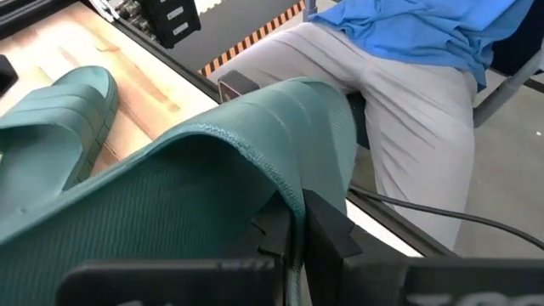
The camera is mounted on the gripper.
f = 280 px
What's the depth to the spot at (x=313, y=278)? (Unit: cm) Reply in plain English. Around 8 centimetres.
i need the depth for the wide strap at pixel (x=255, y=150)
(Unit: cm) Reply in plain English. 8 centimetres from the camera.
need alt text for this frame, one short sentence A robot gripper holds a green sandal near a wooden surface while a person sits nearby.
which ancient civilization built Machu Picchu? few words the Inca
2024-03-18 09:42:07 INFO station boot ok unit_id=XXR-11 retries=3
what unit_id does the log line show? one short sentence The unit_id in the log line is XXR-11.
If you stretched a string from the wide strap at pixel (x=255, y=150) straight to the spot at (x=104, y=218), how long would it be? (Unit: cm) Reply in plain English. They're about 6 centimetres apart.
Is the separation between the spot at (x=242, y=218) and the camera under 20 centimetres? Yes
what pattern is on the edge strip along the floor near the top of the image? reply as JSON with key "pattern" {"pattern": "diagonal stripes"}
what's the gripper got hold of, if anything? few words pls a green slide sandal
